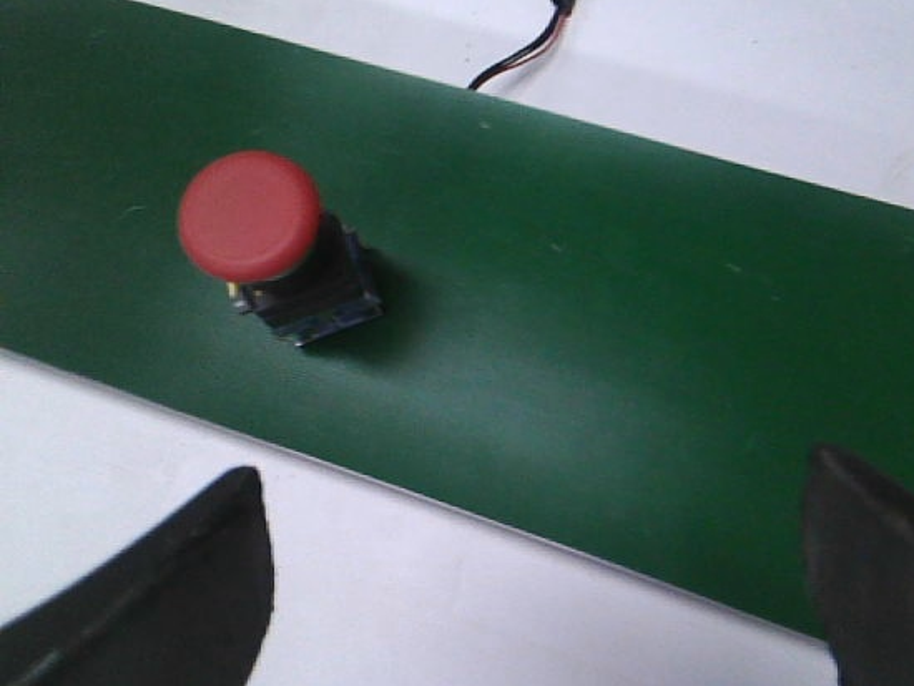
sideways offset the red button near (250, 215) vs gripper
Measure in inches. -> 2.9 in to the left
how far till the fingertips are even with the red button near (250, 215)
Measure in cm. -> About 10.5 cm
